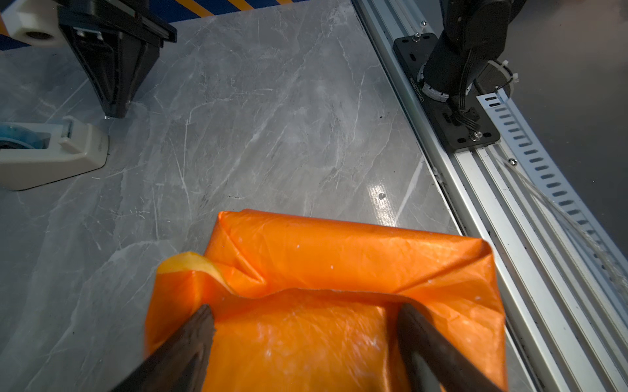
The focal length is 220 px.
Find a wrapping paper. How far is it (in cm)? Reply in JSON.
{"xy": [340, 258], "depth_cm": 11.1}
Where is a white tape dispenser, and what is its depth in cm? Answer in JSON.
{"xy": [51, 152], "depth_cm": 25.1}
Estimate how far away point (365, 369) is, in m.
0.087
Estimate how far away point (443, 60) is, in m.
0.263
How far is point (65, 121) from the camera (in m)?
0.255
